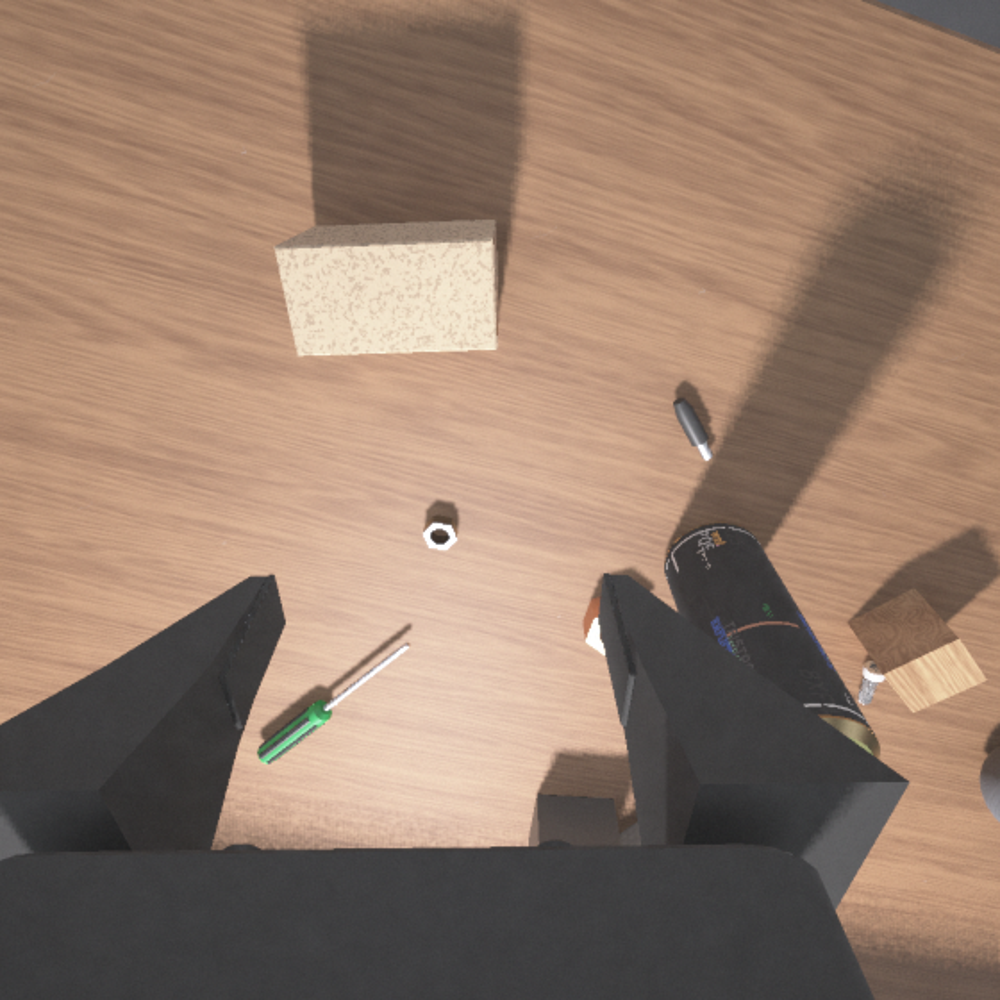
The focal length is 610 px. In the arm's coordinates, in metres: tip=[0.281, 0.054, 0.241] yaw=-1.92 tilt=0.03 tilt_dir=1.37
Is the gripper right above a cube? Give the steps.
Cube: at (916, 650)
Spot straight below the gripper: (478, 337)
Offset right in the image ≈ 0.237 m
Offset up in the image ≈ -0.156 m
Image right, in the arm's axes = (cos(yaw), sin(yaw)) = (cos(-1.92), sin(-1.92)) = (-0.342, -0.940)
Image up, in the arm's axes = (-sin(yaw), cos(yaw)) = (0.940, -0.342)
Move = offset right × image right + offset up × image up = 0.237 × (-0.342, -0.940) + (-0.156) × (0.940, -0.342) = (-0.228, -0.169) m
Goal = tip + move = (0.281, 0.054) + (-0.228, -0.169) = (0.053, -0.115) m
Length of the move = √((-0.228)² + (-0.169)²) = 0.284 m
Lined up (within 0.02 m)? 0.284 ≥ 0.02, so no
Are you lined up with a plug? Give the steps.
Plug: at (691, 427)
Spot straight below the gripper: (478, 337)
Offset right in the image ≈ 0.103 m
Offset up in the image ≈ -0.039 m
Image right, in the arm's axes = (cos(yaw), sin(yaw)) = (cos(-1.92), sin(-1.92)) = (-0.342, -0.940)
Image up, in the arm's axes = (-sin(yaw), cos(yaw)) = (0.940, -0.342)
Move = offset right × image right + offset up × image up = 0.103 × (-0.342, -0.940) + (-0.039) × (0.940, -0.342) = (-0.072, -0.083) m
Goal = tip + move = (0.281, 0.054) + (-0.072, -0.083) = (0.209, -0.029) m
Length of the move = √((-0.072)² + (-0.083)²) = 0.110 m
Lined up (within 0.02 m)? 0.110 ≥ 0.02, so no
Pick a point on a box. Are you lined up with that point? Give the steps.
Box: at (391, 288)
Spot straight below the gripper: (478, 337)
Offset right in the image ≈ -0.028 m
Offset up in the image ≈ 0.032 m
Image right, in the arm's axes = (cos(yaw), sin(yaw)) = (cos(-1.92), sin(-1.92)) = (-0.342, -0.940)
Image up, in the arm's axes = (-sin(yaw), cos(yaw)) = (0.940, -0.342)
Move = offset right × image right + offset up × image up = -0.028 × (-0.342, -0.940) + 0.032 × (0.940, -0.342) = (0.040, 0.015) m
Goal = tip + move = (0.281, 0.054) + (0.040, 0.015) = (0.321, 0.069) m
Length of the move = √(0.040² + 0.015²) = 0.043 m
Lined up (within 0.02 m)? 0.043 ≥ 0.02, so no
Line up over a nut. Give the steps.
Nut: at (436, 538)
Spot straight below the gripper: (478, 337)
Offset right in the image ≈ -0.024 m
Offset up in the image ≈ -0.111 m
Image right, in the arm's axes = (cos(yaw), sin(yaw)) = (cos(-1.92), sin(-1.92)) = (-0.342, -0.940)
Image up, in the arm's axes = (-sin(yaw), cos(yaw)) = (0.940, -0.342)
Move = offset right × image right + offset up × image up = -0.024 × (-0.342, -0.940) + (-0.111) × (0.940, -0.342) = (-0.096, 0.061) m
Goal = tip + move = (0.281, 0.054) + (-0.096, 0.061) = (0.185, 0.115) m
Length of the move = √((-0.096)² + 0.061²) = 0.114 m
Lined up before the move (within 0.02 m)? 0.114 ≥ 0.02, so no
